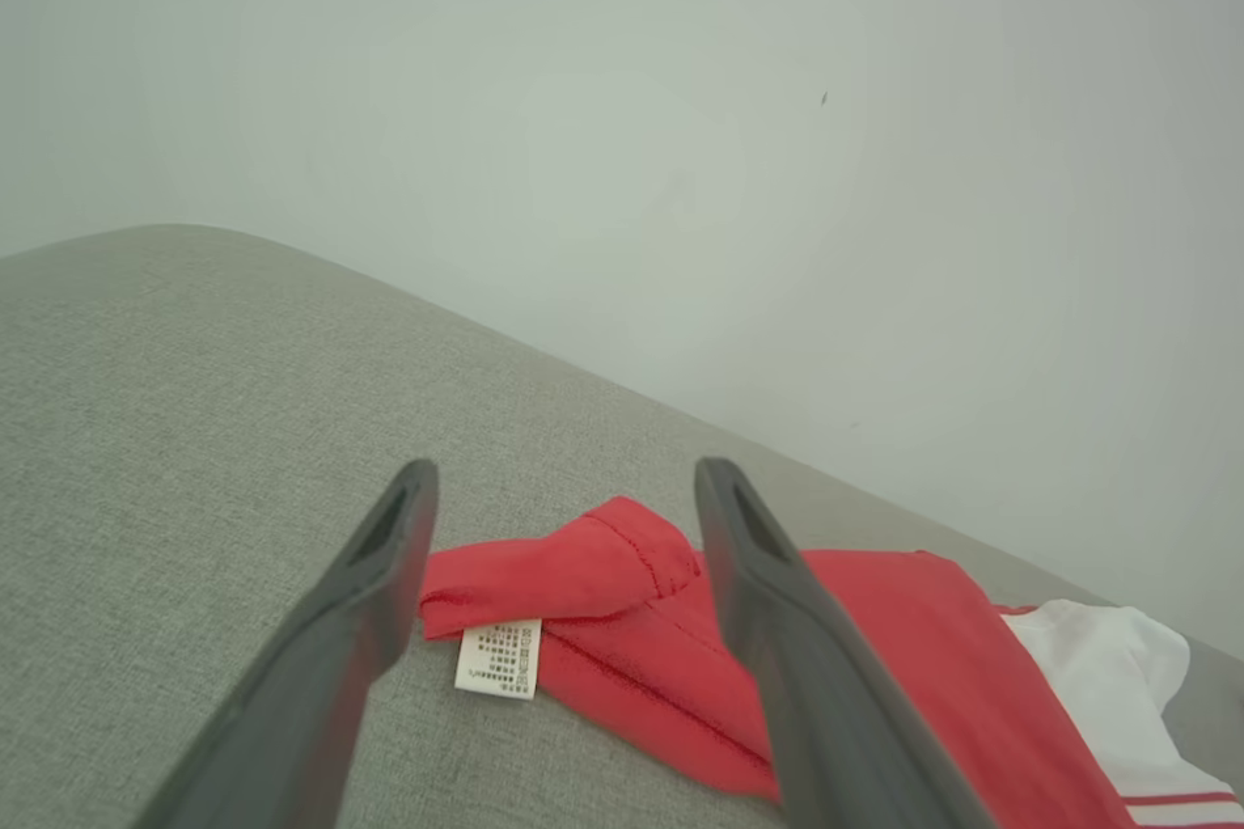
The breadth of the white care label is about 2.6 centimetres.
From the white care label at x=496, y=647 to the cloth at x=606, y=579 it is 4.5 centimetres.
